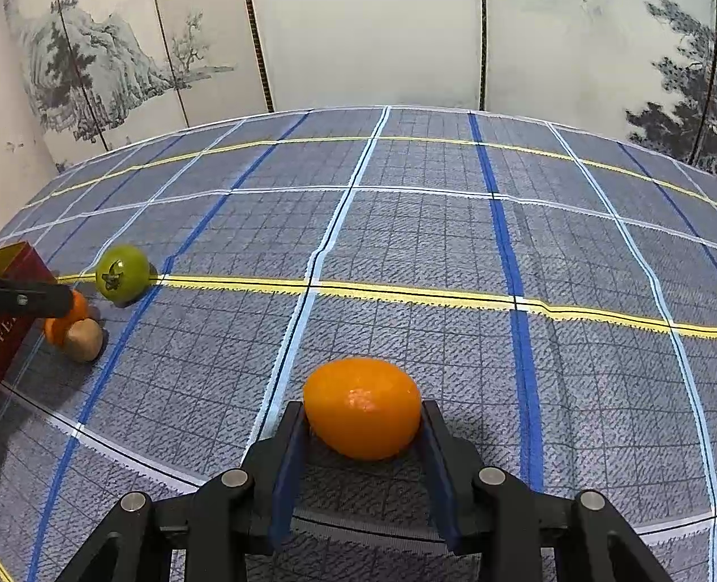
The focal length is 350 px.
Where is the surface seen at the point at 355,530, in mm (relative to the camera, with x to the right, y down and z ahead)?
(-1, 79, 96)

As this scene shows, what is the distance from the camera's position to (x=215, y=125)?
457 mm

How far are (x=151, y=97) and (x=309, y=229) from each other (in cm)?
122.5

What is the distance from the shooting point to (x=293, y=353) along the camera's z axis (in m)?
0.15

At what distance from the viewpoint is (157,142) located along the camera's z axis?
46.3cm

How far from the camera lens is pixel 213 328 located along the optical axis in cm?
16.6

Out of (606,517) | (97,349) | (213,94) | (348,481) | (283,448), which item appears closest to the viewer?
(606,517)

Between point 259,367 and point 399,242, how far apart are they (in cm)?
10.5

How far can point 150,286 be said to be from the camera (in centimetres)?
19.6

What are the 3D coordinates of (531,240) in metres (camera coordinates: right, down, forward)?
(0.105, -0.033, 0.193)

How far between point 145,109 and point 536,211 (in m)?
1.35

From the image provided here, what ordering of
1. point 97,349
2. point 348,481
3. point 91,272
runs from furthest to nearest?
point 91,272 → point 97,349 → point 348,481

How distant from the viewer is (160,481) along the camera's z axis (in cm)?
11.0

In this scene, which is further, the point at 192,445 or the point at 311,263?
the point at 311,263

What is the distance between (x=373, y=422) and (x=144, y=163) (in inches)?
19.01

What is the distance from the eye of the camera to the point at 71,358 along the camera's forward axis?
0.525 feet

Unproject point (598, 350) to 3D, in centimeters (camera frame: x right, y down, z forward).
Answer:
(11.3, 2.6, 13.3)

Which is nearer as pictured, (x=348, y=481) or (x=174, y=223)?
(x=348, y=481)

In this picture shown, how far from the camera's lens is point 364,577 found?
8.3 cm

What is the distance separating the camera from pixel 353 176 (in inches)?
10.44

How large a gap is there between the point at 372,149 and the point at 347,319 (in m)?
0.20

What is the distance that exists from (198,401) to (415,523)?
0.10m
